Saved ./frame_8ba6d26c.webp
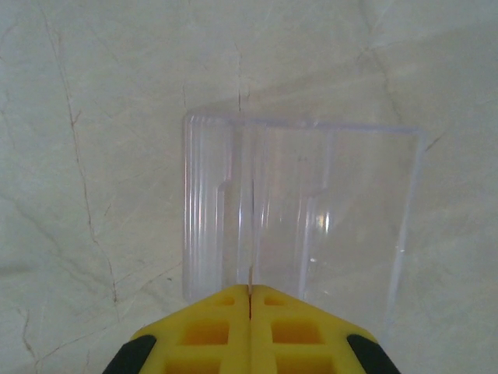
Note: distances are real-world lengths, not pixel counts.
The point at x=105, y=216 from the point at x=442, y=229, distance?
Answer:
200 mm.
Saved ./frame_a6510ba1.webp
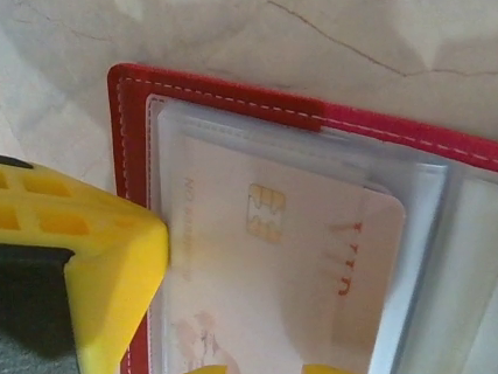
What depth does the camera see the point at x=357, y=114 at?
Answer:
85 mm.
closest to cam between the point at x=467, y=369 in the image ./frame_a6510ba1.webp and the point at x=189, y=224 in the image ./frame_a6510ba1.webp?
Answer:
The point at x=467, y=369 in the image ./frame_a6510ba1.webp.
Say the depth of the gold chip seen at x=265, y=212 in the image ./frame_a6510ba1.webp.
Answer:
94 mm.
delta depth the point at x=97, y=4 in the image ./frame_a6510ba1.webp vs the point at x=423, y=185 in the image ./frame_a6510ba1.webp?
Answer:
40 mm.
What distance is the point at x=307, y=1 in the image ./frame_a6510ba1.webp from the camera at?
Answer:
85 mm.
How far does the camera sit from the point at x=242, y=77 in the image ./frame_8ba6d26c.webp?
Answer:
150 mm.
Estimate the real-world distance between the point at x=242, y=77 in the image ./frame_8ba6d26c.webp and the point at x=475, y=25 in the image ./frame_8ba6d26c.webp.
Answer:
129 mm.
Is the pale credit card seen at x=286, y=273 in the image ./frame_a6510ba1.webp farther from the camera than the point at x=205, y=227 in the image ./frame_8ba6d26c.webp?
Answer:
No.
